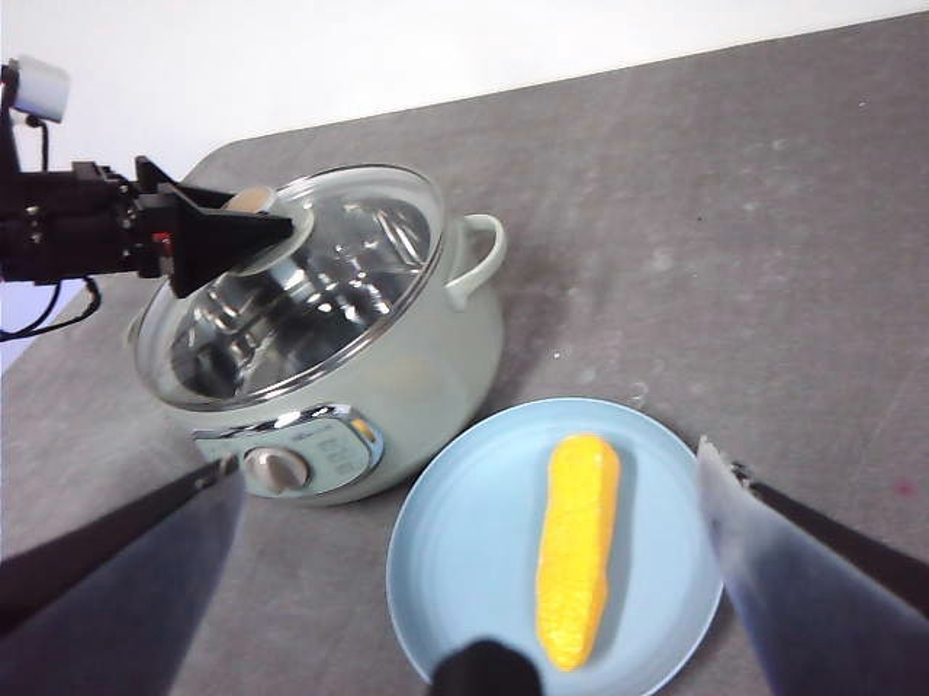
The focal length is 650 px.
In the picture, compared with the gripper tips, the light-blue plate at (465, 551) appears lower.
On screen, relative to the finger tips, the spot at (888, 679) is lower.
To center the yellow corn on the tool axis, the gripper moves 56 mm right and 155 mm down.
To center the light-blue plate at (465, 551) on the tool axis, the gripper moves 6 mm left and 197 mm down.
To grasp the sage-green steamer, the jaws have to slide left.
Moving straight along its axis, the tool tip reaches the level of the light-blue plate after 221 mm.
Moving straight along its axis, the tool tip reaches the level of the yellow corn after 175 mm.
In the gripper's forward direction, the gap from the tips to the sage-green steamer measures 261 mm.
